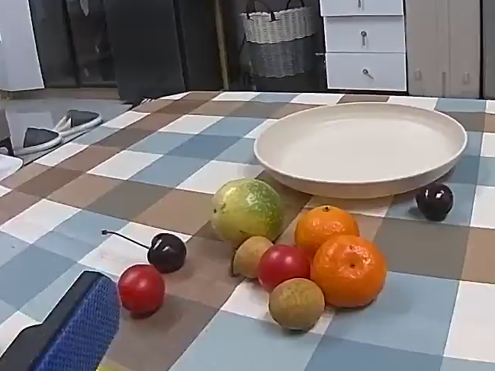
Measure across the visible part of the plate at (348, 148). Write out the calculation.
True span ≈ 19.2 cm
Opposite edges: (254, 152), (464, 148)
Span in the image = √((464 - 254)² + (152 - 148)²) = 210 px
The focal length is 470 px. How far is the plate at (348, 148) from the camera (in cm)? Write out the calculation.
Distance from the camera = focal length × true span / span in the image = 470 × 19.2 / 210 = 43.0 cm
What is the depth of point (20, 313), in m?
0.255
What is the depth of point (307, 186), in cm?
36.5
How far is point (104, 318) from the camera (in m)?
0.097
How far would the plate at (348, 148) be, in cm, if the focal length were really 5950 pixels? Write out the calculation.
Distance from the camera = focal length × true span / span in the image = 5950 × 19.2 / 210 = 544.0 cm
